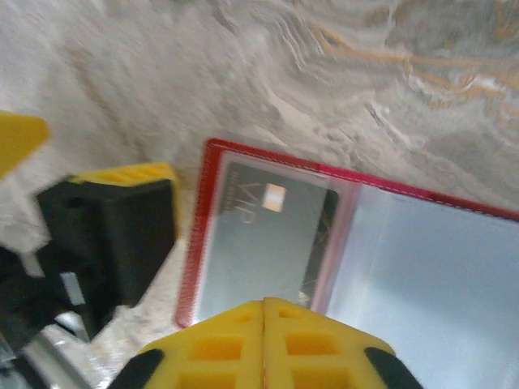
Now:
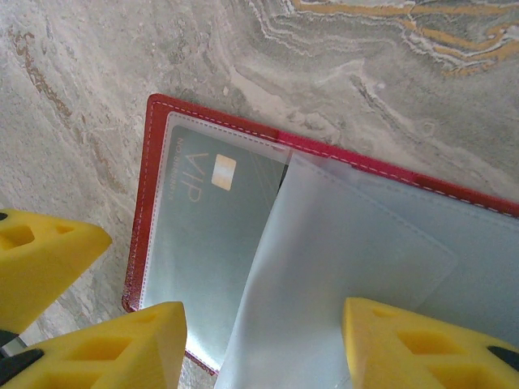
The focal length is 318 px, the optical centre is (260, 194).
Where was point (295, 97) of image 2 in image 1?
[321, 116]
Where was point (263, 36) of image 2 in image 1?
[297, 68]
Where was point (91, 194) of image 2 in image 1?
hidden
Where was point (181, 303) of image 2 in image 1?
moved
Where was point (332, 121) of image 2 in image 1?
[348, 134]
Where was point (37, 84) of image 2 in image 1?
[88, 94]
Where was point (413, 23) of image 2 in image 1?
[411, 67]
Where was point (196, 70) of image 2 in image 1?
[240, 90]
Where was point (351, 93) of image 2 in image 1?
[364, 115]
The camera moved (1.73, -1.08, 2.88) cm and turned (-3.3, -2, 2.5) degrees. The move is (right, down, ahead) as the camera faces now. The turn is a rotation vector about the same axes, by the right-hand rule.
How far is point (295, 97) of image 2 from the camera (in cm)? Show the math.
In image 1: (321, 116)
Lens distortion: small
Corrected for the turn = (321, 116) rotated by (3.3, 2, -2.5) degrees = (330, 93)
Shift in x = 330 - 295 = 35 px
Pixels from centre = 330 - 260 = 70 px
Depth = (focal length * move right - pixels from centre * move ahead) / shift = (318 * 1.73 - 70 * 2.88) / 35 = (550.14 - 201.6) / 35 = 348.54 / 35 = 10.0 cm
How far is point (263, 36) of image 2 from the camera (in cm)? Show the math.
In image 1: (297, 68)
Lens distortion: small
Corrected for the turn = (297, 68) rotated by (3.3, 2, -2.5) degrees = (303, 44)
Shift in x = 303 - 263 = 40 px
Pixels from centre = 303 - 260 = 43 px
Depth = (focal length * move right - pixels from centre * move ahead) / shift = (318 * 1.73 - 43 * 2.88) / 40 = (550.14 - 123.84) / 40 = 426.3 / 40 = 10.7 cm
